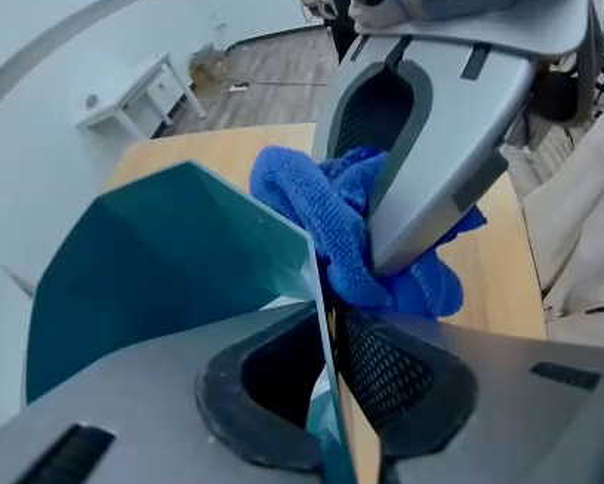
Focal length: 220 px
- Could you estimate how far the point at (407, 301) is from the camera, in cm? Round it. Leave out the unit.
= 12
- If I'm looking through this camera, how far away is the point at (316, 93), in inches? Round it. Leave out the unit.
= 71
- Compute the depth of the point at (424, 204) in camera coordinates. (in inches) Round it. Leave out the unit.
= 3
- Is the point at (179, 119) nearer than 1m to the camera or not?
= no
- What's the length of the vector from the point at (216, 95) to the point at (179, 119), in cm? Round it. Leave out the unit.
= 51
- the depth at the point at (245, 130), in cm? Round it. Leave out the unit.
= 58
